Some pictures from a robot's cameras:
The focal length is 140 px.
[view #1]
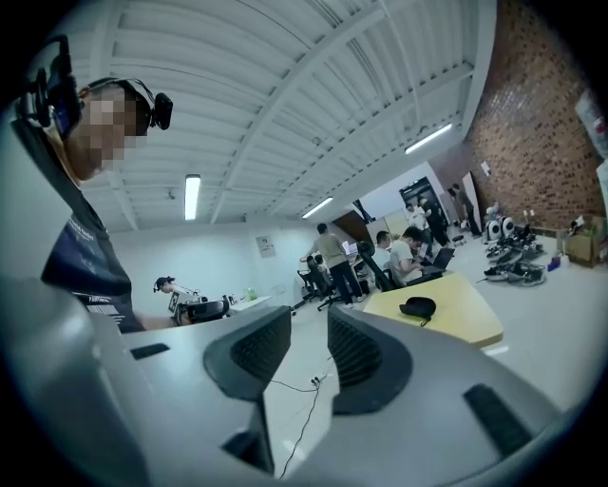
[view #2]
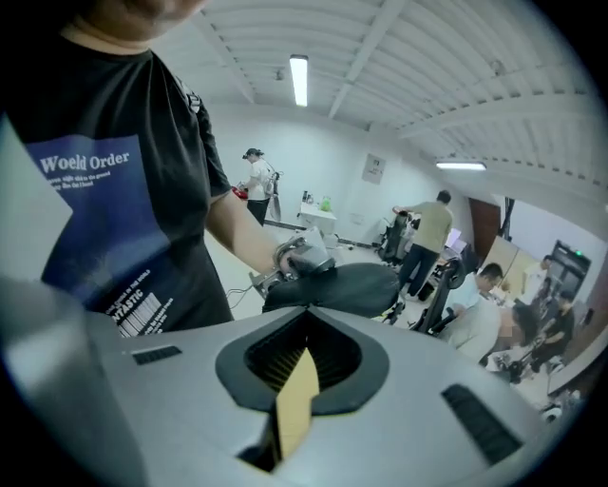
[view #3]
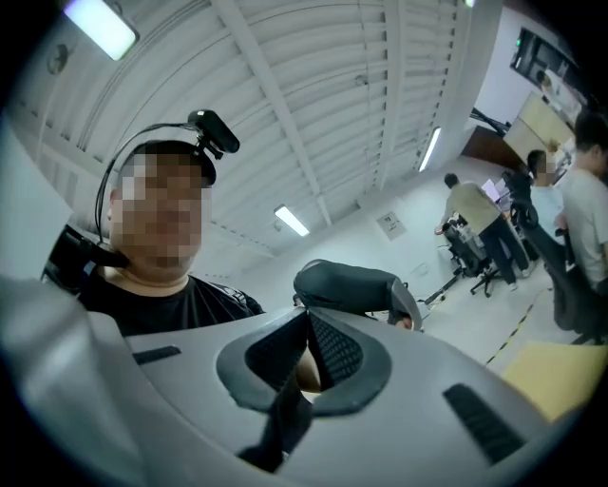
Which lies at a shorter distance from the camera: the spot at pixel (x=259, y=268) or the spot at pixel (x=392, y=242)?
the spot at pixel (x=392, y=242)
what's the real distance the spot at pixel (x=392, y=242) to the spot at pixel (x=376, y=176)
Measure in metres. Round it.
1.6 metres
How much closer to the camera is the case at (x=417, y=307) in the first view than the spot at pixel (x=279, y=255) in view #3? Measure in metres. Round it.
3.4 metres
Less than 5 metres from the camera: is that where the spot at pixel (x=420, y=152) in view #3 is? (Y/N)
Y
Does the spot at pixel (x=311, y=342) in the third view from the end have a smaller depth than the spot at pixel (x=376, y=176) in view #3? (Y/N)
Y
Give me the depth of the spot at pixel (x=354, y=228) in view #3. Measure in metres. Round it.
3.4 metres
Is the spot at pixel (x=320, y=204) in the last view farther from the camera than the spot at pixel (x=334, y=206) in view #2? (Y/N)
N
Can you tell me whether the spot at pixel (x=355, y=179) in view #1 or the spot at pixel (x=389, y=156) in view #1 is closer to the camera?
the spot at pixel (x=389, y=156) in view #1
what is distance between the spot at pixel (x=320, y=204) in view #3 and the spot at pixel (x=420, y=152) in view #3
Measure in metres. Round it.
2.3 metres
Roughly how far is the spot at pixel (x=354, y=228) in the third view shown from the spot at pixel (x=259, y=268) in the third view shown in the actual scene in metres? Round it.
2.8 metres
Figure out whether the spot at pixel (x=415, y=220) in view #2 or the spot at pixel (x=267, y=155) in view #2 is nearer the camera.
the spot at pixel (x=415, y=220) in view #2
